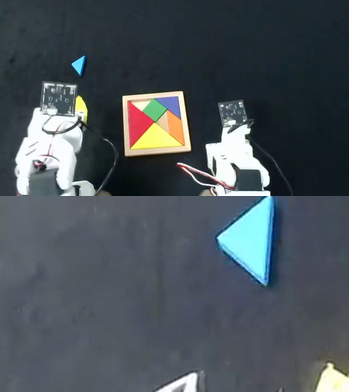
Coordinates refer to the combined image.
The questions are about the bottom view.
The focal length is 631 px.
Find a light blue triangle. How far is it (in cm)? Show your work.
Pixel: (253, 241)
Edges: (217, 235), (274, 241)
Size in pixels = √((274 − 217)² + (241 − 235)²) = 57 px
Actual size ≈ 2.8 cm
Depth = focal length × actual size / size in pixels = 631 × 2.8 / 57 = 31.0 cm
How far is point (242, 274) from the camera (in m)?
0.287
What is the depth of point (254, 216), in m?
0.298
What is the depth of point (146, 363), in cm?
27.7
